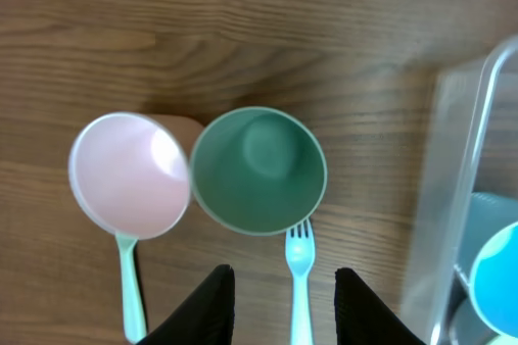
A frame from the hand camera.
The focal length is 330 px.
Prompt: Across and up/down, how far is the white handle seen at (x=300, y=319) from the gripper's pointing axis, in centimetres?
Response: 1.3 centimetres right / 18.8 centimetres down

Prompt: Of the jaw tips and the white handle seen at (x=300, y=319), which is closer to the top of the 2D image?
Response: the jaw tips

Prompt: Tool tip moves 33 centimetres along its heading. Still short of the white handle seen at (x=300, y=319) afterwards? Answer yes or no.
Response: no

